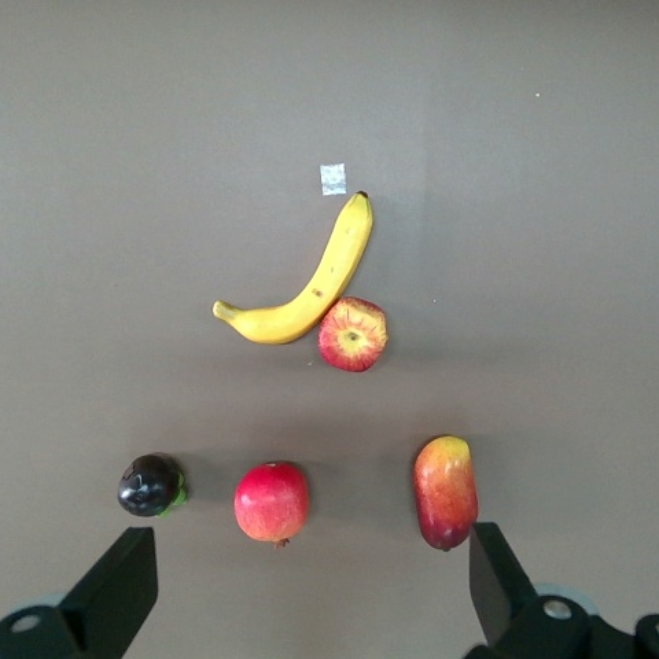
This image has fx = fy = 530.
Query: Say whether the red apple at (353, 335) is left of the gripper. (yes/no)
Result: no
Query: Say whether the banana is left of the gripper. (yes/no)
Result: yes
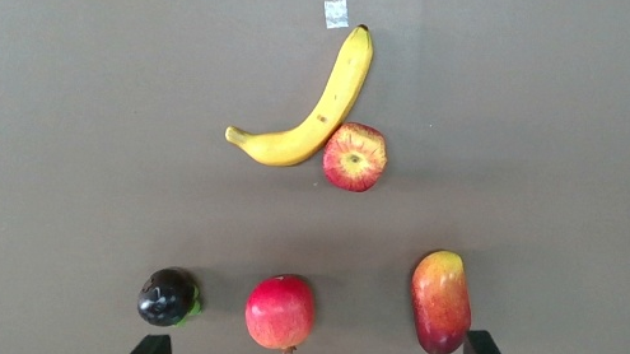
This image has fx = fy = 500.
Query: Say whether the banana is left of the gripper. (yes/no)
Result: yes
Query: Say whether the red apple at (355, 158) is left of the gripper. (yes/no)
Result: no
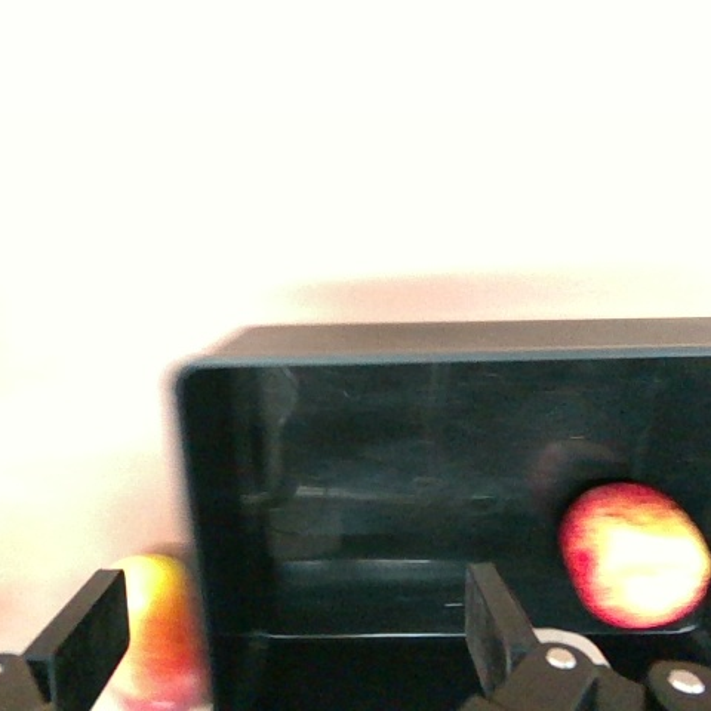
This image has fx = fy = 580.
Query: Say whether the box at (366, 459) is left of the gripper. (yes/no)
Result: no
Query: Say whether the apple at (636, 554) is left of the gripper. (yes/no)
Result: no
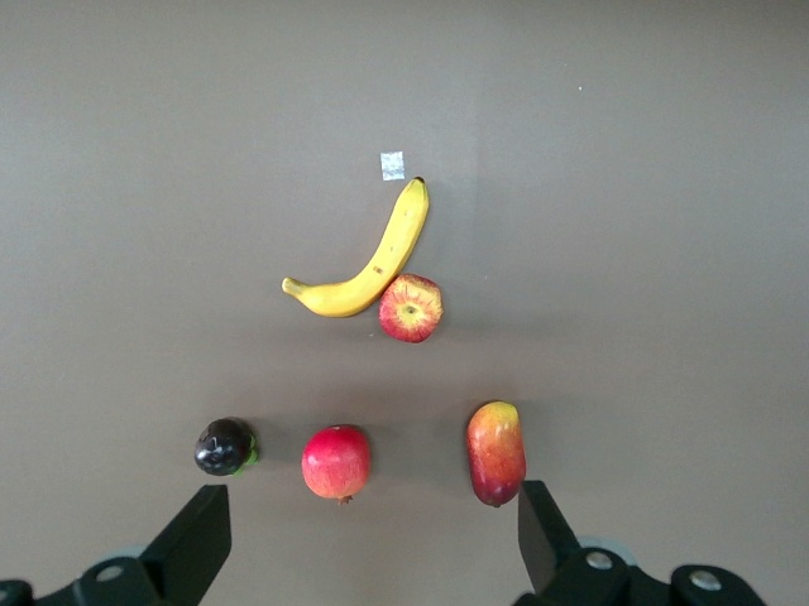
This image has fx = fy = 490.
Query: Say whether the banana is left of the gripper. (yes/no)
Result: yes
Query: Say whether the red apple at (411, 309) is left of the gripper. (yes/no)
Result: no
